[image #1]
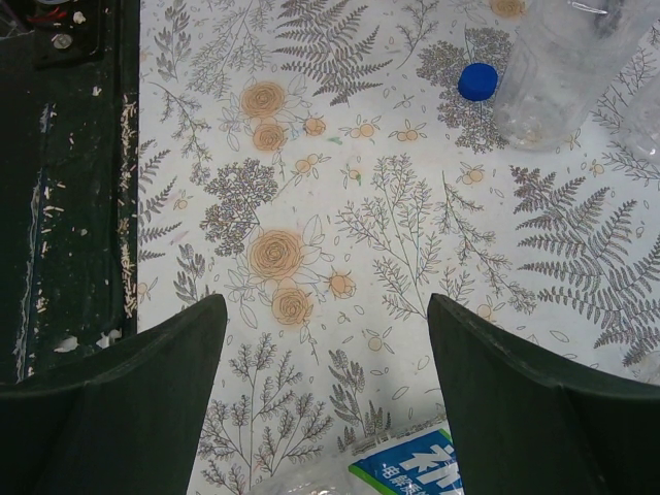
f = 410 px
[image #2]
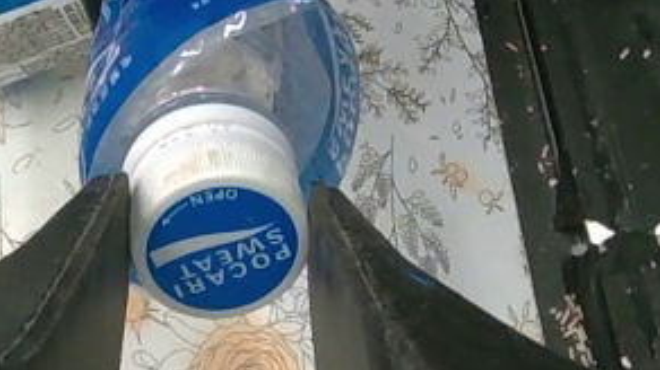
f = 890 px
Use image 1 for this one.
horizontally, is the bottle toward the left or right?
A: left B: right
B
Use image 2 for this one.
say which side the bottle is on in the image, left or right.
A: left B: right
A
